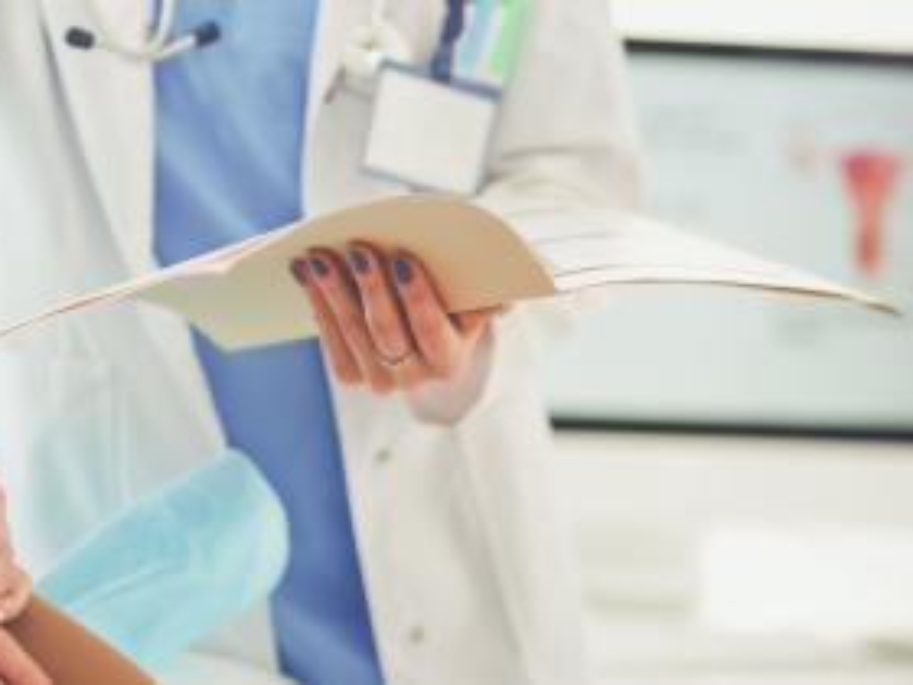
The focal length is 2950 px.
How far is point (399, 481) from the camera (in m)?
1.528
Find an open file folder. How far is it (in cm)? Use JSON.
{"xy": [454, 262], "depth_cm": 128.3}
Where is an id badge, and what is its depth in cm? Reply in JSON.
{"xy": [432, 132], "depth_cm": 154.6}
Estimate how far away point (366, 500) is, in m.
1.524
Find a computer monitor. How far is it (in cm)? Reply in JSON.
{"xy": [820, 213], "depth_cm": 254.8}
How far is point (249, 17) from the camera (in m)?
1.591
